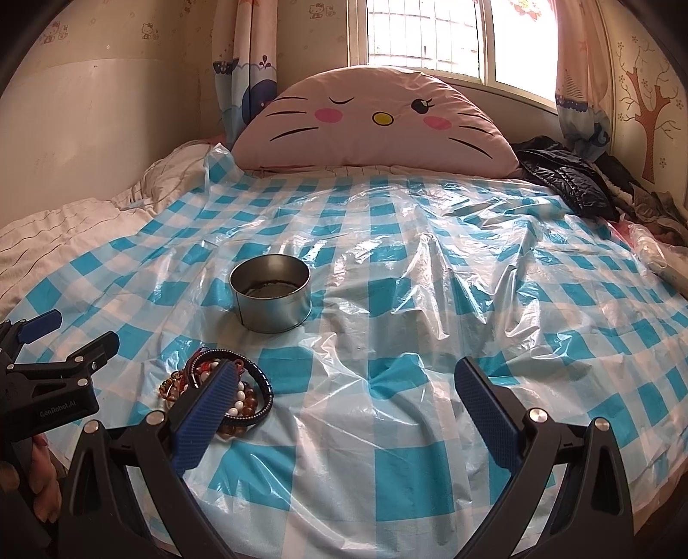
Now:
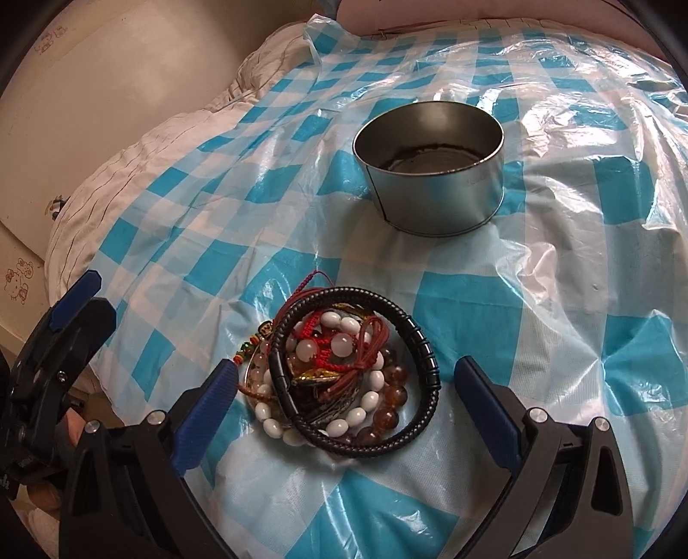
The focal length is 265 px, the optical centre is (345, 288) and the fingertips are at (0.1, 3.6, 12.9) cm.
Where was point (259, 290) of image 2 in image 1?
[169, 355]
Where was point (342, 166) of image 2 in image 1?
[217, 289]
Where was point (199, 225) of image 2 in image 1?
[112, 309]
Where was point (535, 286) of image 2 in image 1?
[321, 351]
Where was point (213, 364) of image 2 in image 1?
[142, 393]
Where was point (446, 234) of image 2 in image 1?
[275, 332]
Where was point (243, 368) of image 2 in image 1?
[163, 396]
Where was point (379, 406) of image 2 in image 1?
[243, 407]
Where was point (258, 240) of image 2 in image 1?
[163, 327]
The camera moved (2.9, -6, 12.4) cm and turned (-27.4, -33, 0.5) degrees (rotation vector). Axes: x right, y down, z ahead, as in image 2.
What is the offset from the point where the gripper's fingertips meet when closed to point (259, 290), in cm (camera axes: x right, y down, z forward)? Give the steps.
Same point in image 1: (169, 355)
Lens distortion: too large to triangulate
Depth ≈ 16.9 cm
Right of the camera ≈ -5.7 cm
Down from the camera ≈ 0.1 cm
Offset = (right, down, depth) − fingertips = (-5.7, 0.1, 16.9) − (0.1, 3.6, 12.9) = (-5.8, -3.5, 4.0) cm
Would closing now pinch that exact spot? no
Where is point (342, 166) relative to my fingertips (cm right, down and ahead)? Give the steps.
Same point in image 1: (217, 289)
Lens distortion: too large to triangulate
Depth ≈ 21.8 cm
Right of the camera ≈ -0.3 cm
Down from the camera ≈ -10.9 cm
Offset = (right, down, depth) − fingertips = (-0.3, -10.9, 21.8) − (0.1, 3.6, 12.9) = (-0.4, -14.5, 8.9) cm
Would closing now pinch that exact spot? no
